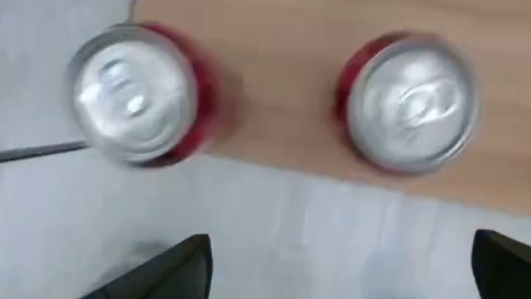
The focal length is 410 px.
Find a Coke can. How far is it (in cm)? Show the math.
Pixel: (143, 80)
Opposite edges: (70, 97), (217, 92)
Span in pixels = √((217 - 70)² + (97 - 92)²) = 147 px
True span ≈ 6.1 cm
Distance = focal length · true span / span in pixels = 410 · 6.1 / 147 = 17.0 cm
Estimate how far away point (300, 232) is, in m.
0.35
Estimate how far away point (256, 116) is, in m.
0.29
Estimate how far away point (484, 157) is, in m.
0.30
